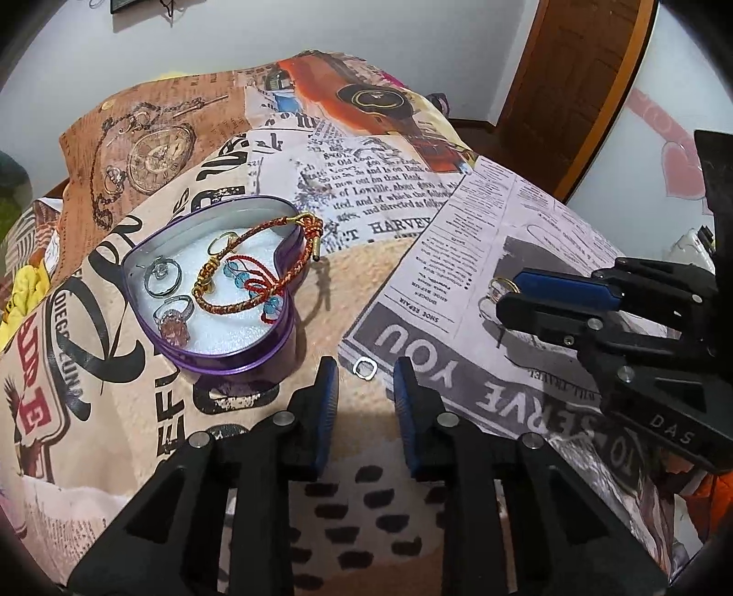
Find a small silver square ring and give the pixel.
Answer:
(364, 367)

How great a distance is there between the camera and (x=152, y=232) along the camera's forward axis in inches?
7.01

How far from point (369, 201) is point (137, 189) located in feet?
1.21

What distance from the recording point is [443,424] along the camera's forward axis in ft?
0.24

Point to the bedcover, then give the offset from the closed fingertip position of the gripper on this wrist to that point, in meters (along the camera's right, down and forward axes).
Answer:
[393,229], offset (0.018, -0.078, 0.049)

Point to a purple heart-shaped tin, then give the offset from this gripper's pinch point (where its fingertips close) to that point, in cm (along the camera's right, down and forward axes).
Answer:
[229,363], offset (-4.8, -1.1, -4.2)

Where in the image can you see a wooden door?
(572, 78)

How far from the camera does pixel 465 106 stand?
1.57 m

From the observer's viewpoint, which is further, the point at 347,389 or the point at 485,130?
the point at 485,130

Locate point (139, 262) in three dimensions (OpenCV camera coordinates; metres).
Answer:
(-0.119, -0.017, 0.110)

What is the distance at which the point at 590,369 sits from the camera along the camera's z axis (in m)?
0.07

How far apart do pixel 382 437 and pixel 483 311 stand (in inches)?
3.42

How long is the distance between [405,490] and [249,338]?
8.0cm

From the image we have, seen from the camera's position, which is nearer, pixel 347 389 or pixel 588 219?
pixel 347 389

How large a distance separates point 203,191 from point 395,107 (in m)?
0.47

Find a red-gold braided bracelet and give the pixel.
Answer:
(256, 271)

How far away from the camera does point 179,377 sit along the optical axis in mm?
109

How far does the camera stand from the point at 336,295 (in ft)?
0.48

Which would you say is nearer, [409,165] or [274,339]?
[274,339]

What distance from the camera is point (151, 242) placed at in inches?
4.60

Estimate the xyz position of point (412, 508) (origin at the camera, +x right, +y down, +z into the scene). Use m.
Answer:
(0.017, 0.078, 0.080)

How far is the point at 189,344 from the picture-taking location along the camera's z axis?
8.9cm
